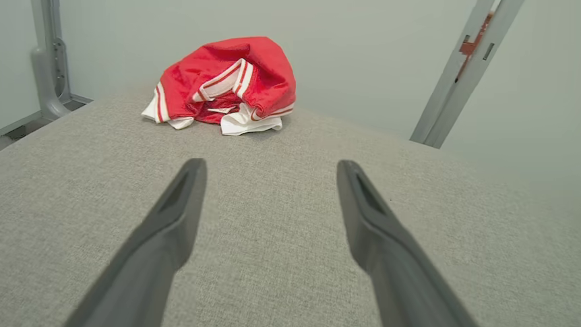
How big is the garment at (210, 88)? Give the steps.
Real size ~ 17.4 cm
Edge pixels: (154, 95), (294, 80)
Size in pixels = sqrt((294 - 154)**2 + (95 - 80)**2) = 141 px
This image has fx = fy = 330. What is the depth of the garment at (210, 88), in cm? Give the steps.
Distance = focal length * real size / size in pixels = 330 * 17.4 / 141 = 40.7 cm
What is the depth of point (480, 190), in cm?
38.5
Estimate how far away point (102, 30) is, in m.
0.867
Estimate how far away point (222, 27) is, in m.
0.781
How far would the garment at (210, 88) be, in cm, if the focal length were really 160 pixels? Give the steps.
Distance = focal length * real size / size in pixels = 160 * 17.4 / 141 = 19.7 cm
